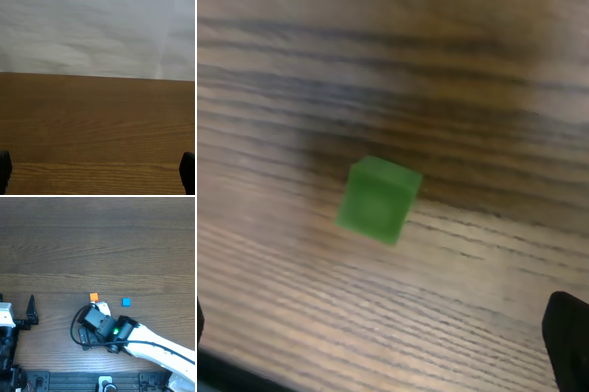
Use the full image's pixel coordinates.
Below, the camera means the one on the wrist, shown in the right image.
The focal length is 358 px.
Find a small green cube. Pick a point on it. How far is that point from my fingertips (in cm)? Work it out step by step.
Where the fingertips would meet: at (371, 309), depth ≈ 9.9 cm
Small green cube: at (380, 201), depth ≈ 13.5 cm
Ahead = object depth − fingertip depth = 13.5 − 9.9 = 3.6 cm
Right of the fingertips ≈ 0.3 cm
Down from the fingertips ≈ -3.0 cm
Distance = √(ahead² + right² + down²) = √(3.6² + 0.3² + (-3.0)²) = 4.7 cm
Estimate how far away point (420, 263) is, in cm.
16.8
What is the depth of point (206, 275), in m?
0.20
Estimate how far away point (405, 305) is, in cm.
17.6
